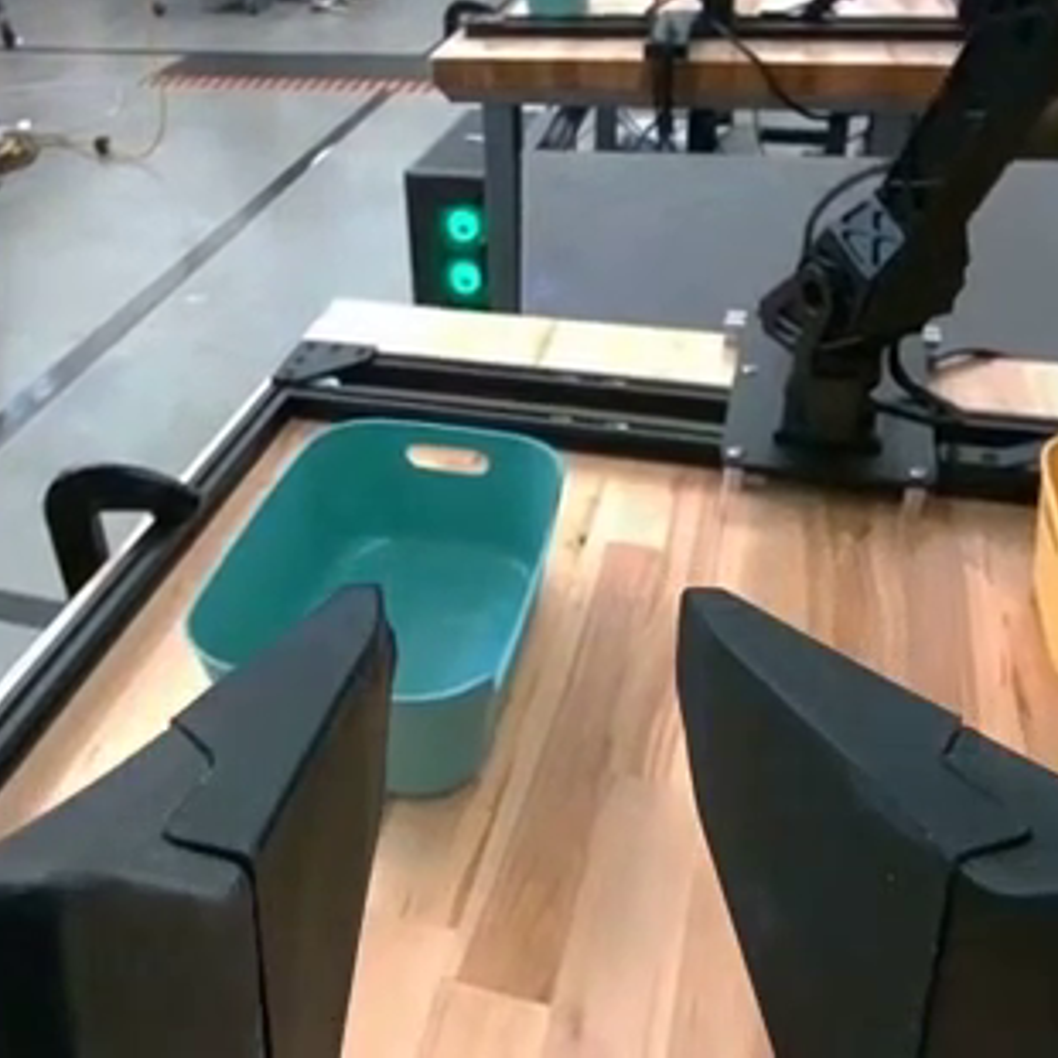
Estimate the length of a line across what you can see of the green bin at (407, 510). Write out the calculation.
Actual size ~ 15.9 cm
Edge pixels: (232, 546), (519, 633)
Size in pixels = sqrt((519 - 232)**2 + (633 - 546)**2) = 300 px
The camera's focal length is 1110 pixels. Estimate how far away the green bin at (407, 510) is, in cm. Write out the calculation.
Distance from the camera = focal length * actual size / size in pixels = 1110 * 15.9 / 300 = 58.8 cm
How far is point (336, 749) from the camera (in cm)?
7.5
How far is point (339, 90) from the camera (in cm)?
474.5
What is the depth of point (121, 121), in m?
4.553
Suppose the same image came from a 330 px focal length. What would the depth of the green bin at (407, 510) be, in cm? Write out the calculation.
Distance from the camera = focal length * actual size / size in pixels = 330 * 15.9 / 300 = 17.5 cm
